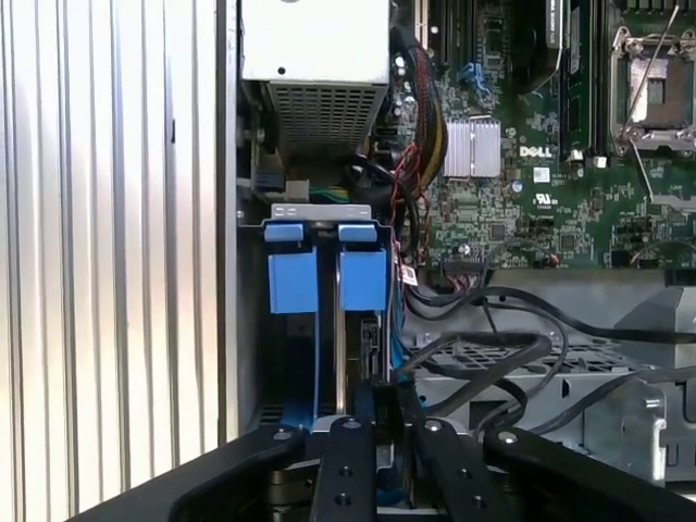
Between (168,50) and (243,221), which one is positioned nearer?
(243,221)

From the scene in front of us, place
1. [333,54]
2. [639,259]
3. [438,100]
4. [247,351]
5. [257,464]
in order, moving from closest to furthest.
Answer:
[257,464] < [333,54] < [247,351] < [438,100] < [639,259]

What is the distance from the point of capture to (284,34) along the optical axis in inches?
6.98

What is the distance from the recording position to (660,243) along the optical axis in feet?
1.13

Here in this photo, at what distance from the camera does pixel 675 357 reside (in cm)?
26.5

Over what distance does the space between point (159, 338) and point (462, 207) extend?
25.5 cm

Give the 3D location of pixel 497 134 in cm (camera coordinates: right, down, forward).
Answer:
(11.3, -10.0, 32.4)

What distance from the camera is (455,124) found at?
32.4 centimetres

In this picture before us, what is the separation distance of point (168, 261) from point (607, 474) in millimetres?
314

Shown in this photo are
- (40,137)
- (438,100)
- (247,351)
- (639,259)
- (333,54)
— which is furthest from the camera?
(639,259)

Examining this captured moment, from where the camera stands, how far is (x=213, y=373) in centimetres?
33.5

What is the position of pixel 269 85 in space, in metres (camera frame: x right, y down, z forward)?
(-0.033, -0.077, 0.182)

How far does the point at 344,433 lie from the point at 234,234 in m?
0.10

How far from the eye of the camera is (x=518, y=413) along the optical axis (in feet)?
0.81

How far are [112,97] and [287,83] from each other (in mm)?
220

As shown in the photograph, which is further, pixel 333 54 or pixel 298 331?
pixel 298 331

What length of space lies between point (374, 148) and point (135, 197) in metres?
0.19

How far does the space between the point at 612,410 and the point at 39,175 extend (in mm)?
414

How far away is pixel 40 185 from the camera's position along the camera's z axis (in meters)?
0.32

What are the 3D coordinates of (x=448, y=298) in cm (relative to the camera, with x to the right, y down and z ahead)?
(7.6, 2.4, 32.5)

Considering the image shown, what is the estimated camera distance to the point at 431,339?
343 mm

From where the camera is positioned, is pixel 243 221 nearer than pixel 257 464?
No

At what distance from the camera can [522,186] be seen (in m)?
0.33
